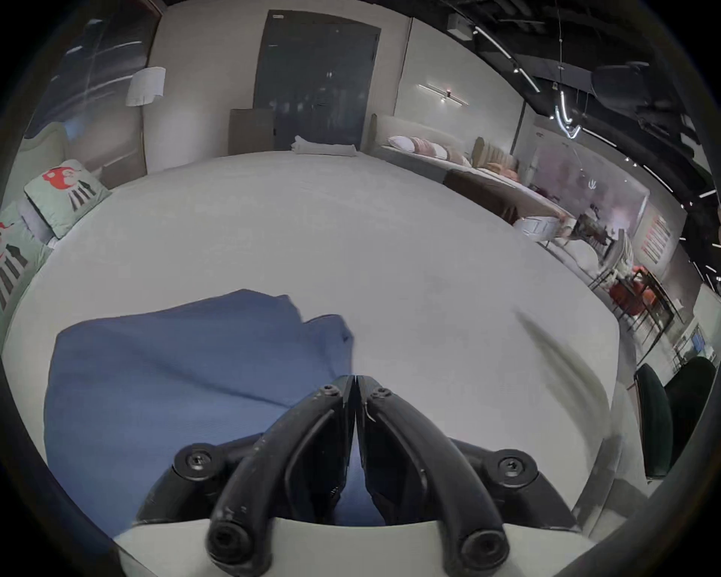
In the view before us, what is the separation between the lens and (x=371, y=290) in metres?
0.21

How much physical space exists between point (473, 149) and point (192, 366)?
4816mm

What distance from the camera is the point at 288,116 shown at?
191.4 cm

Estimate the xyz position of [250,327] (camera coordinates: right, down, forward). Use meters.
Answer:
(-0.086, 0.031, 0.151)

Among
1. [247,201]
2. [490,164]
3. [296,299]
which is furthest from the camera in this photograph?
[490,164]

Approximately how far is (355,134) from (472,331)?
3117 millimetres

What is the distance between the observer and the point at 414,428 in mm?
63

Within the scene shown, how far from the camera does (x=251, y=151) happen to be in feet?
4.47

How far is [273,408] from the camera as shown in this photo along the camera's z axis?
0.368ft

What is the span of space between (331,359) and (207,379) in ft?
0.30

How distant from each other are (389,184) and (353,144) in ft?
8.55

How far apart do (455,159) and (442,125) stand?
0.82m

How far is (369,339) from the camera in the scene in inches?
6.56

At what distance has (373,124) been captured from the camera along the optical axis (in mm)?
2318

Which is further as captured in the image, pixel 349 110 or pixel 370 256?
pixel 349 110

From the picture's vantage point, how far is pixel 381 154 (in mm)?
2429

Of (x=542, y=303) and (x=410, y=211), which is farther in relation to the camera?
(x=410, y=211)

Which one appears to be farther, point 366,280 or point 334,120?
point 334,120

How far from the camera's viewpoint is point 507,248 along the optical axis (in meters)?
0.37

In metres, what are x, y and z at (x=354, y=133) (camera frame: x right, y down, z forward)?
(-0.093, -2.111, 2.419)

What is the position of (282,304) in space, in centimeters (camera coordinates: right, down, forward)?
(-6.7, 1.4, 17.4)

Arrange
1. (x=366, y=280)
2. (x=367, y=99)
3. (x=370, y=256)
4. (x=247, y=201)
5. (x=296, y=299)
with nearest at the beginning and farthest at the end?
1. (x=296, y=299)
2. (x=366, y=280)
3. (x=370, y=256)
4. (x=247, y=201)
5. (x=367, y=99)

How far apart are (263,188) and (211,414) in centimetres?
44.6
